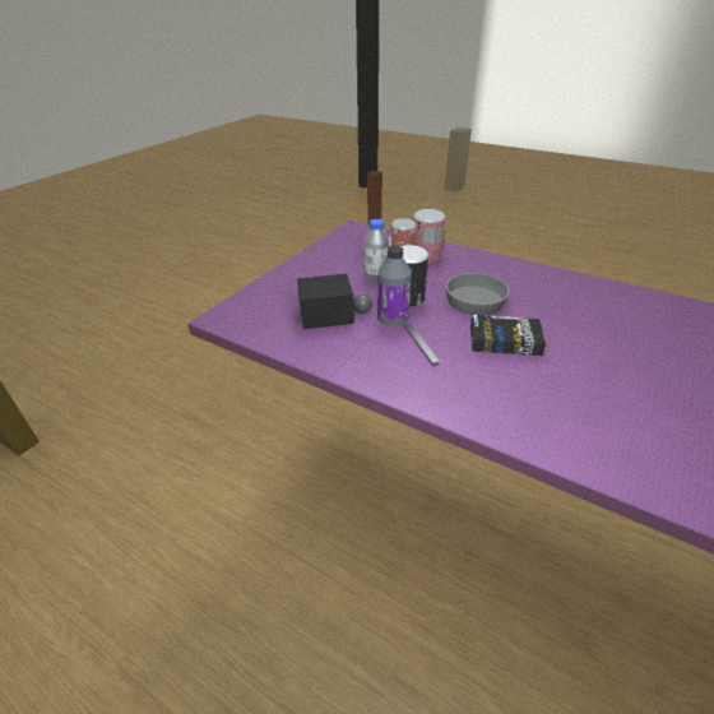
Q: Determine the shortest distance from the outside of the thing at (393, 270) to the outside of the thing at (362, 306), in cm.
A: Approx. 1.4 centimeters
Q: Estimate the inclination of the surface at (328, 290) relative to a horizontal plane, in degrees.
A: Approx. 1°
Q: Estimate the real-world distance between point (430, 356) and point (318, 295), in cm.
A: Approx. 24.3 centimeters
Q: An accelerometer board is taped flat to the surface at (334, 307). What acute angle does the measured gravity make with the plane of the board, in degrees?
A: Approx. 0°
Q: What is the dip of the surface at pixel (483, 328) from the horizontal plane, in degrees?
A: Approx. 0°
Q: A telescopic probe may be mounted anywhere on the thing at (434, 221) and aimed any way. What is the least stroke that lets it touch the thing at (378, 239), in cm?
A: Approx. 8.6 centimeters
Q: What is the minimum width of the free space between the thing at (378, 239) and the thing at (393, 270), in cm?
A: Approx. 12.0 centimeters
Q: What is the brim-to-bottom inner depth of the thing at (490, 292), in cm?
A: Approx. 2.7 centimeters
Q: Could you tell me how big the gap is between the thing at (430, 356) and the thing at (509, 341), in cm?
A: Approx. 7.5 centimeters
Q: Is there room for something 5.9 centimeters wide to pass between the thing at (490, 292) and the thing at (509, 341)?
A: No
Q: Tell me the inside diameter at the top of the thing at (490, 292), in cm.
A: Approx. 12.3 centimeters
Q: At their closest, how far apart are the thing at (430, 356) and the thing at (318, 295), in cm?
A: Approx. 9.9 centimeters
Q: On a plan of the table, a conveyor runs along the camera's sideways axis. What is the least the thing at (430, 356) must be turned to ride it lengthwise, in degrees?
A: Approx. 71°
